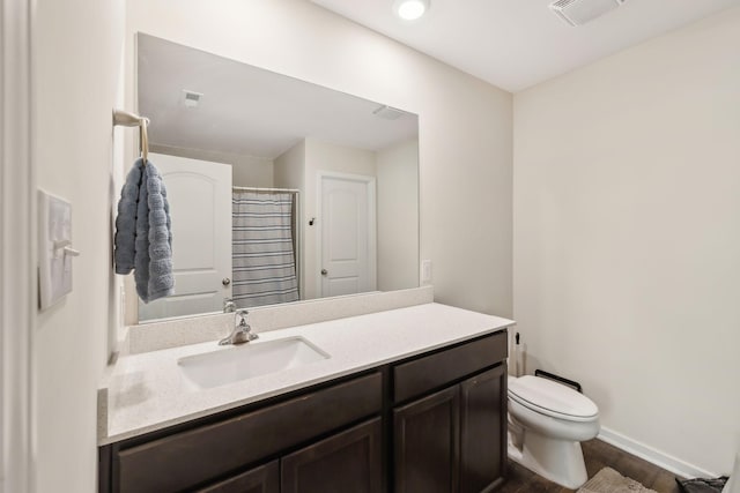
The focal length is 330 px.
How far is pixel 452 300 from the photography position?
7.25ft

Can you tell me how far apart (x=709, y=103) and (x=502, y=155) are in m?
1.12

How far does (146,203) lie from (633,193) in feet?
8.16

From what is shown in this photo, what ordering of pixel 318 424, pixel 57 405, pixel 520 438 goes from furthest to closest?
pixel 520 438 > pixel 318 424 > pixel 57 405

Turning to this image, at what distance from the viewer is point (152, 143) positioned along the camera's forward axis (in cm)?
131

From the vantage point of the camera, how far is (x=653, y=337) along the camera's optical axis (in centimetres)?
194

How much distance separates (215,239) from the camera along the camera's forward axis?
1443mm

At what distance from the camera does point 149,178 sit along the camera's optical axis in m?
0.96

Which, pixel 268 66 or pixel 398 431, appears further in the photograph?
pixel 268 66

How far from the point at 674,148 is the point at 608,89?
1.80 ft

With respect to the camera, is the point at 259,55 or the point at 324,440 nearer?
the point at 324,440

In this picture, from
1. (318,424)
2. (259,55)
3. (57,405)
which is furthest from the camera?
(259,55)

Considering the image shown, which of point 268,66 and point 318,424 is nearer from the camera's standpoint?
point 318,424

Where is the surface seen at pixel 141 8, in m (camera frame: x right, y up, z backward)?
(-0.86, 0.90, -1.25)

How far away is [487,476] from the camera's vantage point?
5.19 feet

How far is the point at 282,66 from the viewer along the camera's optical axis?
1.56 metres

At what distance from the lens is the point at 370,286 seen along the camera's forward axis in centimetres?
190

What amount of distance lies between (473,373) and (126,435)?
128 centimetres

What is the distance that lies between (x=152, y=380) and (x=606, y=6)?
2.53 meters

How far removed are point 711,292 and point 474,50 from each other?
1.89 m

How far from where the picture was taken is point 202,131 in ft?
4.63

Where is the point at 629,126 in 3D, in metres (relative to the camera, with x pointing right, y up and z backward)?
(1.59, 0.74, -2.02)

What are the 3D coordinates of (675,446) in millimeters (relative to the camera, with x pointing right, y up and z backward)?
(1720, -1125, -1860)
